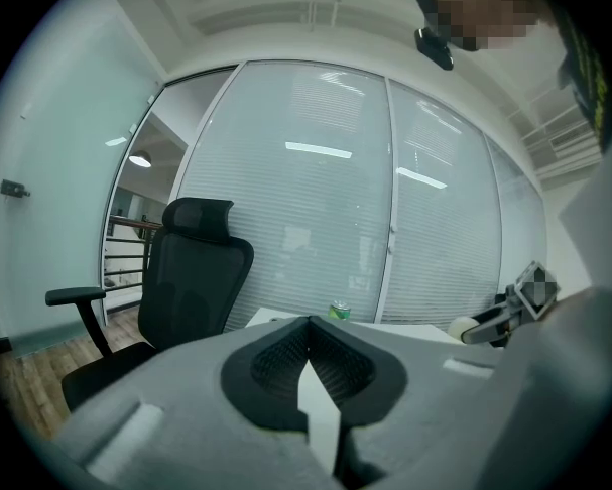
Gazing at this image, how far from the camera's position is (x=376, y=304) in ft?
2.078

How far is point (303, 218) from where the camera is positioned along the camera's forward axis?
2.159ft

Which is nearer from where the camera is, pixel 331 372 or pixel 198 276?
pixel 331 372

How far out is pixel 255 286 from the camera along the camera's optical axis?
0.644 m

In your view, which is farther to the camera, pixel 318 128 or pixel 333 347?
pixel 318 128

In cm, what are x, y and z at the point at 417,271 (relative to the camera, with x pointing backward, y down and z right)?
(-63.9, 13.2, 54.8)

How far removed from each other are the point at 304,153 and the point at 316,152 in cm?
5.4

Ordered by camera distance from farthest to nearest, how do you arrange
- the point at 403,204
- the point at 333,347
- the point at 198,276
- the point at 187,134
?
1. the point at 187,134
2. the point at 403,204
3. the point at 198,276
4. the point at 333,347

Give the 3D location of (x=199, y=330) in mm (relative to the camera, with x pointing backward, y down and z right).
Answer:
(-445, 308, -388)

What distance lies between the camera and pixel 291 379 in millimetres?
81

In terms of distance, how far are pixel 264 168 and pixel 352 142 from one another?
0.462 m

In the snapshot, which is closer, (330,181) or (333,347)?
(333,347)

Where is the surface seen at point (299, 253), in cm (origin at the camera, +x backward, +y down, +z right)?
(-65.1, 3.7, -2.6)

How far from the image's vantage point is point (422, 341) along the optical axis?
0.195ft

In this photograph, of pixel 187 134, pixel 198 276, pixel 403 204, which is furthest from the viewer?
pixel 187 134

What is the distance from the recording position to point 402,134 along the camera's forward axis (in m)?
0.678

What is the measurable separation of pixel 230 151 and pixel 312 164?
43.4 cm

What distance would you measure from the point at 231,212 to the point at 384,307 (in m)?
0.838

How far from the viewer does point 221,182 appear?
2.186ft

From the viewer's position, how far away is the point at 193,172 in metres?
0.668

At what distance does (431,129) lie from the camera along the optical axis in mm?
685

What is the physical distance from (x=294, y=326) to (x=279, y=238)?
57.9 centimetres

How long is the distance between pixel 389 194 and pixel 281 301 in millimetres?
714
